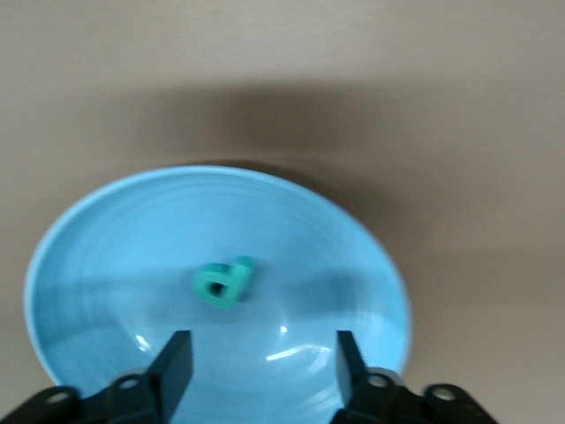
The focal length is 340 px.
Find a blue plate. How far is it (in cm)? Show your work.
Location: (98, 238)
Opposite edges: (25, 295), (407, 295)
Size in pixels = 407 - 25 = 382 px
Actual size: about 18.5 cm
Depth = focal length * actual size / size in pixels = 340 * 18.5 / 382 = 16.5 cm
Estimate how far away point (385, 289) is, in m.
0.170
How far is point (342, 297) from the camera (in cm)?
18.7
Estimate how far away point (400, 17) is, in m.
0.140
